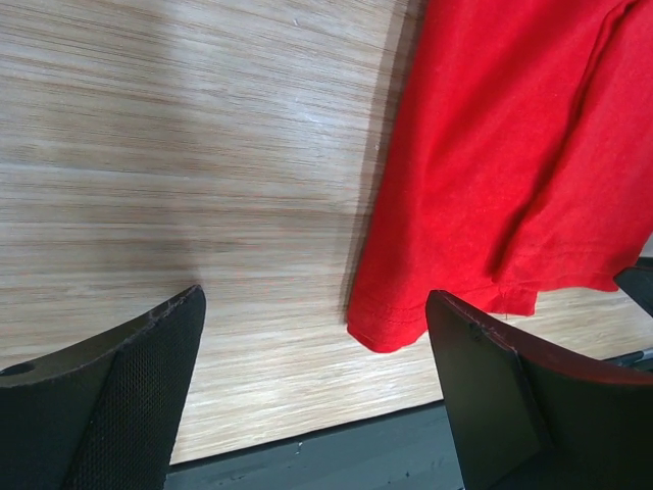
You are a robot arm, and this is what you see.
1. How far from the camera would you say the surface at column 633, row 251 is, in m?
0.274 m or so.
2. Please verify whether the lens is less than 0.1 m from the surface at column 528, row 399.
Yes
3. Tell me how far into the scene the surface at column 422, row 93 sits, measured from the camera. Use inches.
It's about 5.7 in away.
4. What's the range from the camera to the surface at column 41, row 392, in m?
0.061 m or so.
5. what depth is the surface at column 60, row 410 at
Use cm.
It's about 6.6 cm away.
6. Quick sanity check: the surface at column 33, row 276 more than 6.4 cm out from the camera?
Yes
